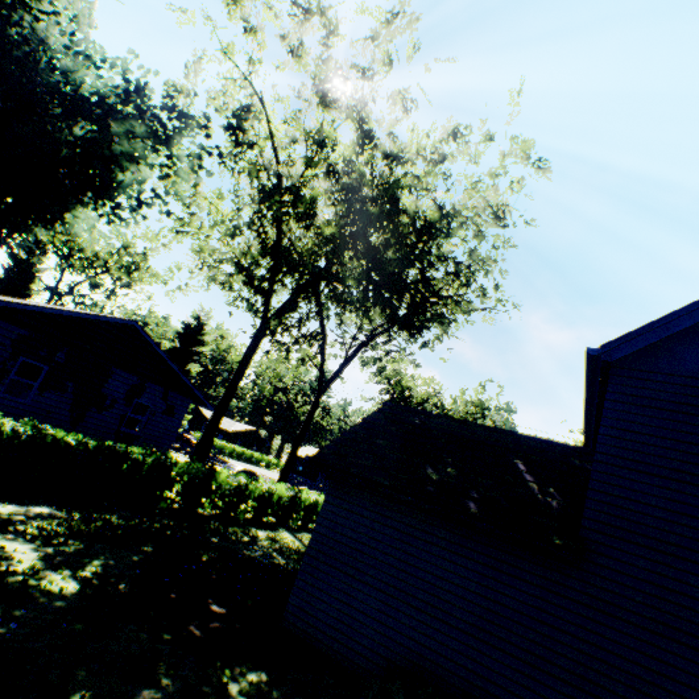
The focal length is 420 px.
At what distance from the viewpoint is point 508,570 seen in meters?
7.23

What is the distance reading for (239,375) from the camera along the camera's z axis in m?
25.2

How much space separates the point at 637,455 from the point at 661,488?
60 cm

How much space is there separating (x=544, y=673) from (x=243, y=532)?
12.6 m

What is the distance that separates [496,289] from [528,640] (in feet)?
70.5

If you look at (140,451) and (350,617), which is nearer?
(350,617)

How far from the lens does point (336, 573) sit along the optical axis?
28.1 ft

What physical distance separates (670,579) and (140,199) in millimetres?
21794

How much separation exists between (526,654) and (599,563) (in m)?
1.90

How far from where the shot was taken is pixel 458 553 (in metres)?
7.70

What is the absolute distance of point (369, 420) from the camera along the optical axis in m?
11.5

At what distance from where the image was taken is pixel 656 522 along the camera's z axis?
660 cm

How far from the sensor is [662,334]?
7.25 meters

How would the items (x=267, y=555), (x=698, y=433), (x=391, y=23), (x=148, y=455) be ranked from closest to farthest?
1. (x=698, y=433)
2. (x=267, y=555)
3. (x=148, y=455)
4. (x=391, y=23)

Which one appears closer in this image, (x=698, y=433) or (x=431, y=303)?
(x=698, y=433)

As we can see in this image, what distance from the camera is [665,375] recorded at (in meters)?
7.42

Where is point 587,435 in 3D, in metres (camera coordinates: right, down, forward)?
(6.99, 2.55, 12.15)

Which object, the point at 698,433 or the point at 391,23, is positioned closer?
the point at 698,433

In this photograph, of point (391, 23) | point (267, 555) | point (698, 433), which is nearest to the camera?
point (698, 433)

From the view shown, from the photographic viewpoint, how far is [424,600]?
7.62 metres

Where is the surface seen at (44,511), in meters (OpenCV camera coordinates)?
(-7.93, 4.21, 10.94)

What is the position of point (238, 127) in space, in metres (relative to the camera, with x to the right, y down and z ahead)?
(-5.84, -11.62, 22.82)

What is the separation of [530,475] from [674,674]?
145 inches
